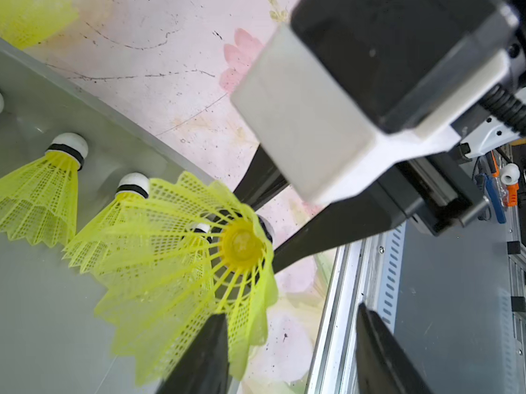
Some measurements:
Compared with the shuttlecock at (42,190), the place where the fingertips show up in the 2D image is lower.
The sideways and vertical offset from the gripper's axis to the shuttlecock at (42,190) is 165mm to the left and 26mm down.
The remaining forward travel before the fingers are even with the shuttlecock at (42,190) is 113mm.
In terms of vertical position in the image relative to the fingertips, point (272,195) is further up.
